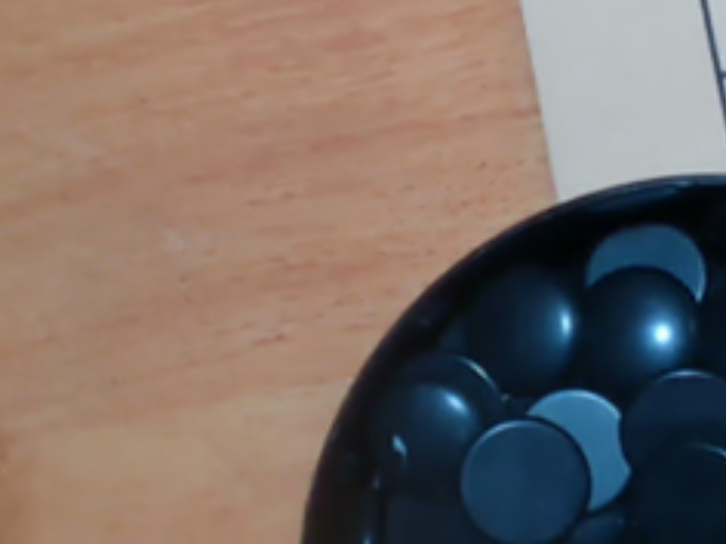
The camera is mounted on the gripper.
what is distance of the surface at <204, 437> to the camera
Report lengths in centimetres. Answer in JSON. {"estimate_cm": 27.7}
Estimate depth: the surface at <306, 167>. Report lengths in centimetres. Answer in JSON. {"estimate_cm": 27.9}
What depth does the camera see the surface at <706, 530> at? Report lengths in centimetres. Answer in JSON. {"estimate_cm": 21.3}
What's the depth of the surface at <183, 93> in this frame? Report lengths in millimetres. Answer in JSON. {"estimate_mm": 287}
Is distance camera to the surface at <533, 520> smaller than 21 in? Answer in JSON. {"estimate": true}
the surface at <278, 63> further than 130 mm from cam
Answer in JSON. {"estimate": true}
